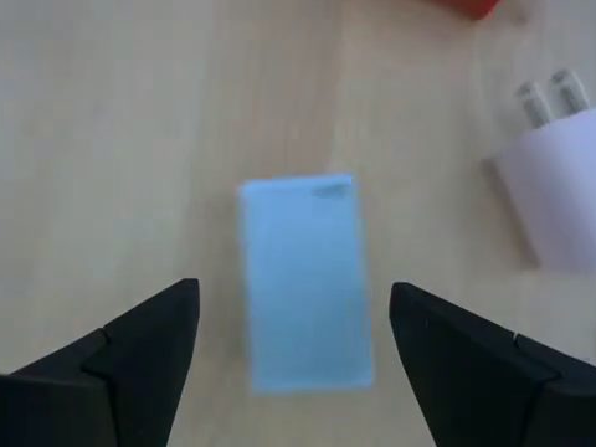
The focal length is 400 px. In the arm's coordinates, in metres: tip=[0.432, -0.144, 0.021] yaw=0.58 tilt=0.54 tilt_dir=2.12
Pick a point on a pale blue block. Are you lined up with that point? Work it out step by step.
Pale blue block: at (307, 279)
Where the gripper would land: (290, 298)
Offset right in the image: about 0.005 m
Offset up in the image: about 0.005 m
Image right, in the arm's axes = (cos(yaw), sin(yaw)) = (cos(0.58), sin(0.58)) = (0.836, 0.548)
Image up, in the arm's axes = (-sin(yaw), cos(yaw)) = (-0.548, 0.836)
Move = offset right * image right + offset up * image up = 0.005 * (0.836, 0.548) + 0.005 * (-0.548, 0.836) = (0.001, 0.007) m
Target = tip + move = (0.432, -0.144) + (0.001, 0.007) = (0.433, -0.137) m
Length of the move = sqrt(0.001^2 + 0.007^2) = 0.007 m
Lined up (within 0.02 m)? 0.007 < 0.02, so yes
